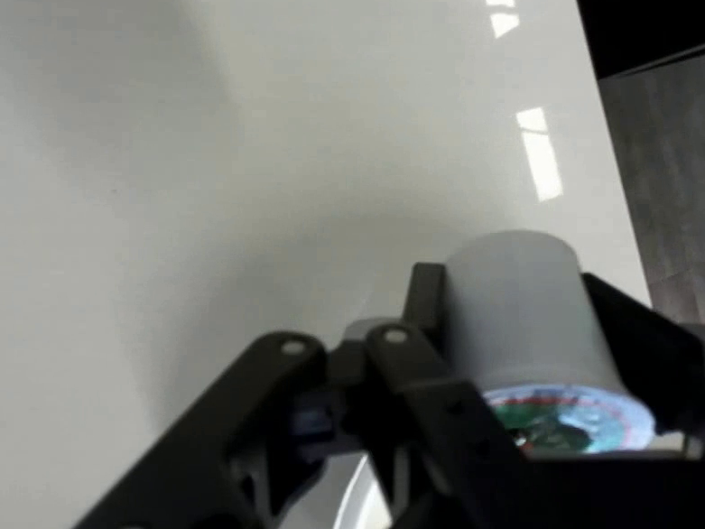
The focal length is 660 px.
- pixel (673,175) range from camera: 1254 millimetres
- the counter at (68,276) or pixel (684,94) in front: The counter at (68,276)
- depth reading for pixel (173,194): 235 millimetres
- pixel (349,493) depth value: 202 millimetres
- closer to viewer pixel (255,190) vs pixel (377,490): Pixel (377,490)
